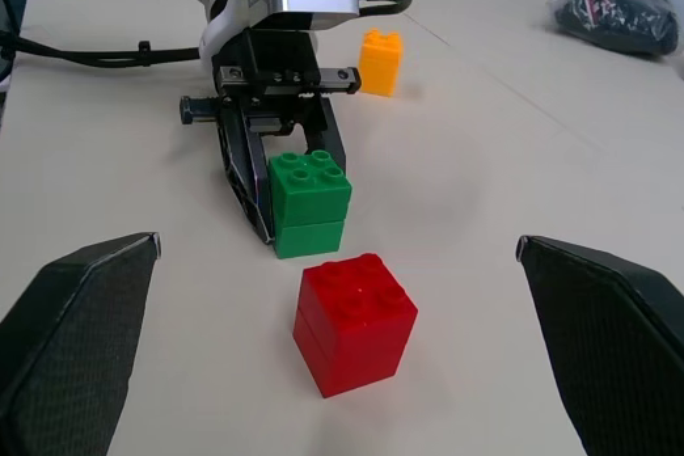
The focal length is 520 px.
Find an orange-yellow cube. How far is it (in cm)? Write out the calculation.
Pixel: (383, 50)
Edge pixels: (374, 94), (385, 36)
Size in the image = sqrt((385 - 374)^2 + (94 - 36)^2) = 59 px
True size ≈ 4.4 cm
Distance from the camera = focal length * true size / size in the image = 520 * 4.4 / 59 = 38.8 cm
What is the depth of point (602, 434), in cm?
7.4
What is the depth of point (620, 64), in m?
0.552
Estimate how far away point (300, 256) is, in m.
0.242
